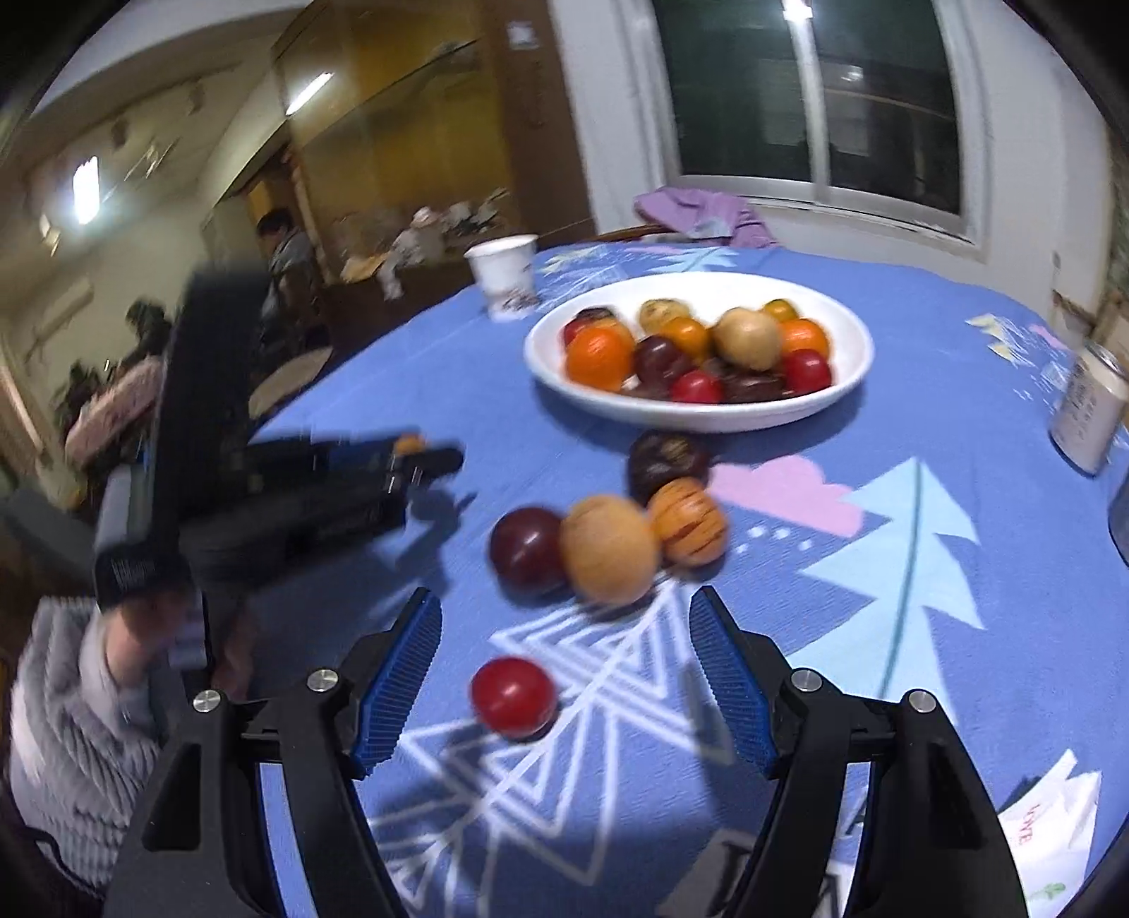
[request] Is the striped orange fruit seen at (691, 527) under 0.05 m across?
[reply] Yes.
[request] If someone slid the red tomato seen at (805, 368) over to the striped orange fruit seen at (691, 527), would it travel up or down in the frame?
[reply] Down.
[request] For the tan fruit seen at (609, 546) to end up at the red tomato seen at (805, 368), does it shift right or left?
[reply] Right.
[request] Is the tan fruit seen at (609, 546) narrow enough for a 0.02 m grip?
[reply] No.
